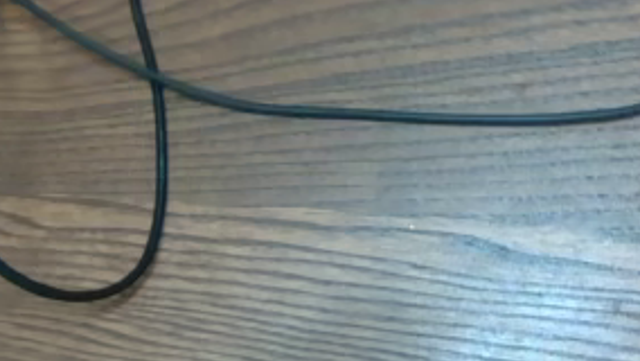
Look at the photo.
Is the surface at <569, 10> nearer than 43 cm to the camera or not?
Yes.

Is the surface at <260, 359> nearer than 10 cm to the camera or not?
No.

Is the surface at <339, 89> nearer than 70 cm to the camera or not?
Yes.

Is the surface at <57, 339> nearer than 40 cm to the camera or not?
Yes.

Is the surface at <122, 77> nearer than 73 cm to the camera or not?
Yes.

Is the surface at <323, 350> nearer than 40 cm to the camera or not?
Yes.

